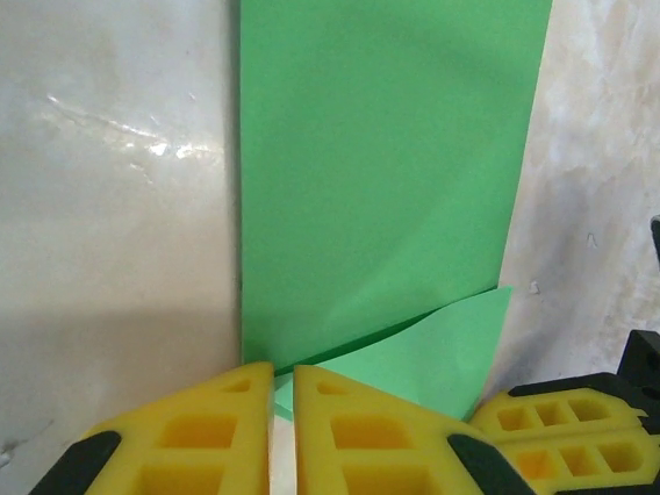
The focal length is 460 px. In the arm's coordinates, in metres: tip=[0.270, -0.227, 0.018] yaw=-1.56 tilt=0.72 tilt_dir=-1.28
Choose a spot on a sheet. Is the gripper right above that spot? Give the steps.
Sheet: at (381, 146)
Spot straight below the gripper: (267, 374)
Gap right in the picture ≈ 0.028 m
Gap up in the picture ≈ 0.047 m
Picture right, in the arm's axes = (cos(yaw), sin(yaw)) = (cos(-1.56), sin(-1.56)) = (0.011, -1.000)
Picture up, in the arm's axes = (-sin(yaw), cos(yaw)) = (1.000, 0.011)
Move = gap right × picture right + gap up × picture up = 0.028 × (0.011, -1.000) + 0.047 × (1.000, 0.011) = (0.047, -0.027) m
Target = tip + move = (0.270, -0.227) + (0.047, -0.027) = (0.317, -0.254) m
Distance to move = √(0.047² + (-0.027)²) = 0.054 m
Lined up (within 0.02 m)? 0.054 ≥ 0.02, so no
